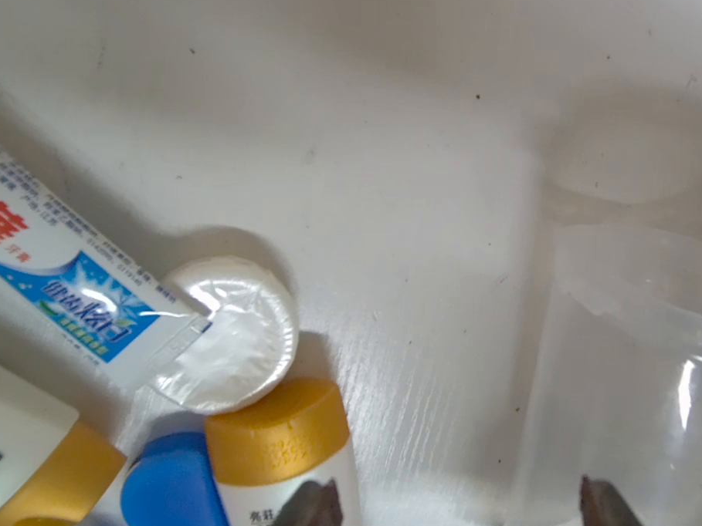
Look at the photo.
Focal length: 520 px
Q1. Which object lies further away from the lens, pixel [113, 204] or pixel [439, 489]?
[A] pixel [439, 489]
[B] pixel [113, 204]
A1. [A] pixel [439, 489]

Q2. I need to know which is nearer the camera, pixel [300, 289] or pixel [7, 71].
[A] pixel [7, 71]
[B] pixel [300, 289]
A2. [A] pixel [7, 71]

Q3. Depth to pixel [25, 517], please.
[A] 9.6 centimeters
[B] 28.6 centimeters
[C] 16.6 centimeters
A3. [C] 16.6 centimeters

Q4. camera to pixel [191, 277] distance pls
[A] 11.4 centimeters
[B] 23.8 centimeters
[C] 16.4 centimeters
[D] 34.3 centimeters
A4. [C] 16.4 centimeters

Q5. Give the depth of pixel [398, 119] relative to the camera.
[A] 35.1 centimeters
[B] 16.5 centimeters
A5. [B] 16.5 centimeters

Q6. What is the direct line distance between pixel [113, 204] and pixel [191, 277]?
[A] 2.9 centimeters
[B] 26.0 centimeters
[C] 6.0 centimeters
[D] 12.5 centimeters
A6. [A] 2.9 centimeters

